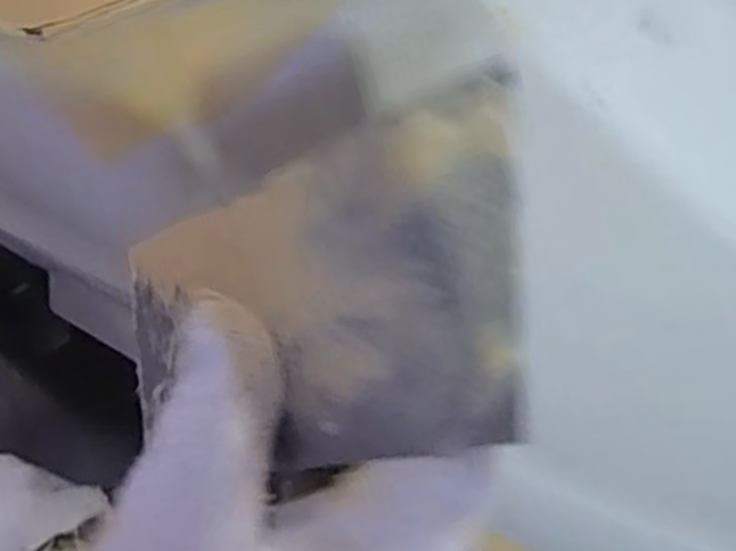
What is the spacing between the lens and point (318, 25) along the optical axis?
18.7 centimetres

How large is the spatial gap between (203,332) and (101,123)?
0.448 feet

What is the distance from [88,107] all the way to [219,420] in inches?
6.31

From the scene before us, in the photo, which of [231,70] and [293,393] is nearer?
[293,393]

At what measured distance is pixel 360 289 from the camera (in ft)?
0.556

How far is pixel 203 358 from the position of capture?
17.6 centimetres

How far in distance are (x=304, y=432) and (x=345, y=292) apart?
36mm

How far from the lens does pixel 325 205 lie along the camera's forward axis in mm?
178

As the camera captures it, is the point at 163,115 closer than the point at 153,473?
No

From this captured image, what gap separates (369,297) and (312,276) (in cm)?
1.9

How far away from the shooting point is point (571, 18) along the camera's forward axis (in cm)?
16.7

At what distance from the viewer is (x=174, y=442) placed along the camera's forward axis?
0.546 feet

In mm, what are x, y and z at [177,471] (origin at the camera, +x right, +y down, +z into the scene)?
(-42, 44, 162)

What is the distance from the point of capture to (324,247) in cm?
17.8

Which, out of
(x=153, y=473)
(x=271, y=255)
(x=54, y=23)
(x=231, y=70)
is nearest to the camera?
(x=153, y=473)

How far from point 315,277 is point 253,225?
1.08 inches

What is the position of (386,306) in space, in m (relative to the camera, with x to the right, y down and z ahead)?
(0.004, 0.007, 0.164)

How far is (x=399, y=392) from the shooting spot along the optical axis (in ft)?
0.527

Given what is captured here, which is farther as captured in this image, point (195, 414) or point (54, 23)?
point (54, 23)

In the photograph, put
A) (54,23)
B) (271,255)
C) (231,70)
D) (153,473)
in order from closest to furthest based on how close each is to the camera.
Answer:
(153,473)
(271,255)
(231,70)
(54,23)

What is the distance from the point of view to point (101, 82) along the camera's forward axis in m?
0.253

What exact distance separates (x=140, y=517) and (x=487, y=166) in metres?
0.104

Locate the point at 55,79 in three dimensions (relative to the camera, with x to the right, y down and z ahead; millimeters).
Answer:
(-116, -73, 271)
